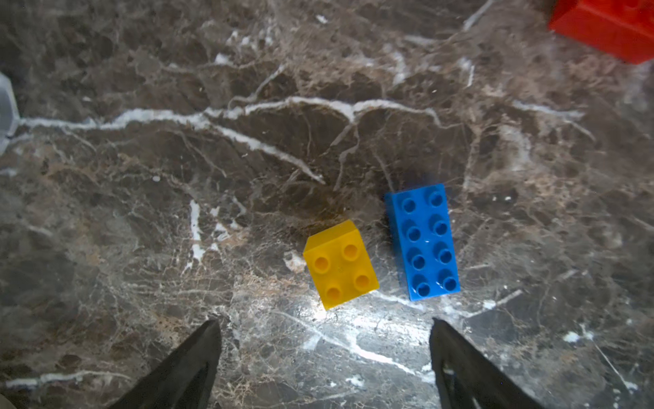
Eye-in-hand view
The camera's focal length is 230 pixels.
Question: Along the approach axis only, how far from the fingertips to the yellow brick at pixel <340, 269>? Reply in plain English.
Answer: Along the tool axis, the yellow brick at pixel <340, 269> sits beyond the tool tip by 3.1 centimetres.

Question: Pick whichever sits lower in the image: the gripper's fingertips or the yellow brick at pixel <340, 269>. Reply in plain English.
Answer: In the image, the gripper's fingertips appear lower than the yellow brick at pixel <340, 269>.

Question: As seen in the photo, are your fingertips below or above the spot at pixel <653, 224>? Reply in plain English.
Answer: The fingertips appear below the spot at pixel <653, 224> in the photo.

